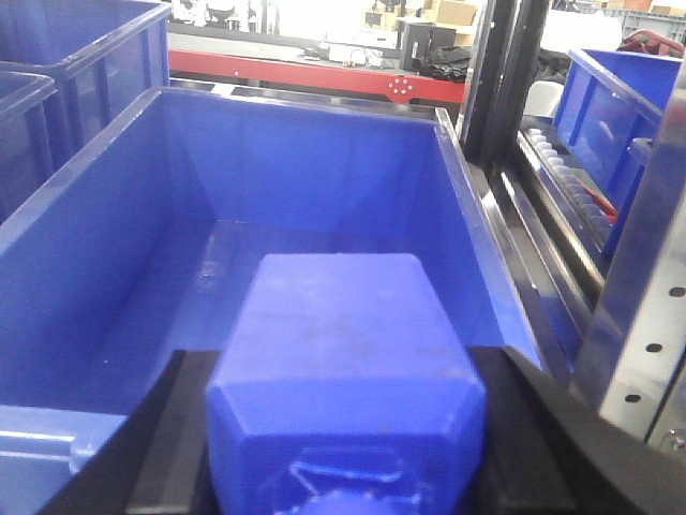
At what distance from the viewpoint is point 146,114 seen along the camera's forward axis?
0.58m

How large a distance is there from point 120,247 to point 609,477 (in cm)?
53.4

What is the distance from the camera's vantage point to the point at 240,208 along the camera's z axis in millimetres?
701

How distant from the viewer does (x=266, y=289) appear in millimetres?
101

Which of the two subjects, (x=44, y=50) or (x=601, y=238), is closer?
(x=601, y=238)

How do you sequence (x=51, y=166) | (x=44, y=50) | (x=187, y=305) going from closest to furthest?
(x=187, y=305), (x=51, y=166), (x=44, y=50)

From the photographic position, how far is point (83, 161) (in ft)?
1.51

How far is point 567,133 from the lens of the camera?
1.04m

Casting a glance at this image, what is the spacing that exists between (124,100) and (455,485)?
0.89 meters

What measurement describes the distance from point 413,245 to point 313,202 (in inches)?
5.69

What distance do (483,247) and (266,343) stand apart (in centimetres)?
36.1

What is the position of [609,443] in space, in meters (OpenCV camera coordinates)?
(0.037, 0.028, 0.074)

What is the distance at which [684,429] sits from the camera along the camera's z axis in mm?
426

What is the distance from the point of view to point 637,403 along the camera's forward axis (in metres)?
0.42

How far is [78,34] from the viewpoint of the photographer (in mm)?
1051

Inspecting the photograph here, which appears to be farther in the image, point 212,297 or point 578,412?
point 212,297

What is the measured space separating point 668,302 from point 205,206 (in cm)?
52.8

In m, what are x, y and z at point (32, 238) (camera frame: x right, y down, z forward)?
(-0.219, -0.002, 0.379)

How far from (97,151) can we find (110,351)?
0.19 metres

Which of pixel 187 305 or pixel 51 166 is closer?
pixel 187 305

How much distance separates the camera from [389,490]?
0.07 metres

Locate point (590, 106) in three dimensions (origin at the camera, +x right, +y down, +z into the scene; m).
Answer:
(0.439, -0.238, 0.948)

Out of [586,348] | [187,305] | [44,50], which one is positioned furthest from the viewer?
[44,50]
